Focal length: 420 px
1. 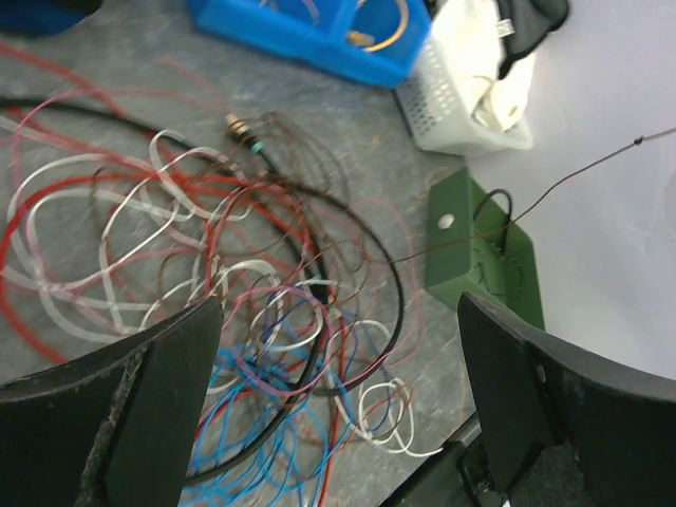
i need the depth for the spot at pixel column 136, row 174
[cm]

30.3

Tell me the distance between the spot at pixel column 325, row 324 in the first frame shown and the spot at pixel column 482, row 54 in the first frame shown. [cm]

48.1

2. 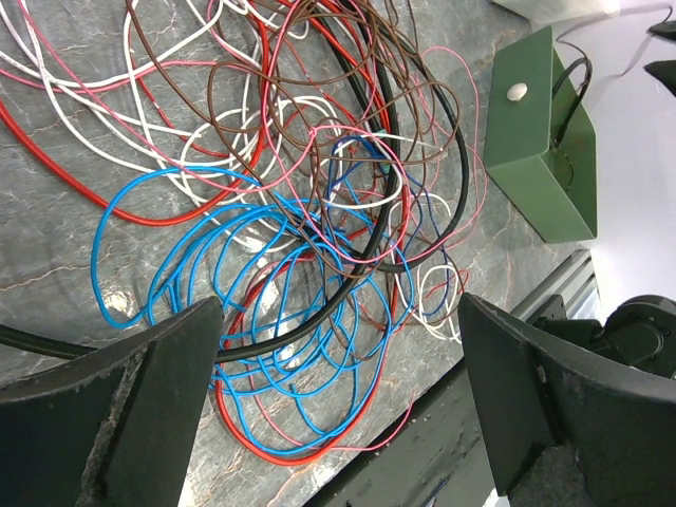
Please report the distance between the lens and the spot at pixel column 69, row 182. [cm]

16.5

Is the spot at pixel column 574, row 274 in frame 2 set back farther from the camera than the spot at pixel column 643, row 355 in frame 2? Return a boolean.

true

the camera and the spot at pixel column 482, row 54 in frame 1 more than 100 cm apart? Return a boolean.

false

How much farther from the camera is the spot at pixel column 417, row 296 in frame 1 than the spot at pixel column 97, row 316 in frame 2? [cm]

32.8

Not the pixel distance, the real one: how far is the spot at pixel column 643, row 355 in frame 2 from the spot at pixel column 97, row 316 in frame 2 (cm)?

43.2

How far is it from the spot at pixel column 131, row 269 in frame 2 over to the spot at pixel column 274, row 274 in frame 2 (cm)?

6.5

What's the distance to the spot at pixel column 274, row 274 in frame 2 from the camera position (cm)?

21.1

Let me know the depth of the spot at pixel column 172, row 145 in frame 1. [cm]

33.7

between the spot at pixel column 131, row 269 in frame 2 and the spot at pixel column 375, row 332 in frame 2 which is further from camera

spot at pixel column 375, row 332 in frame 2

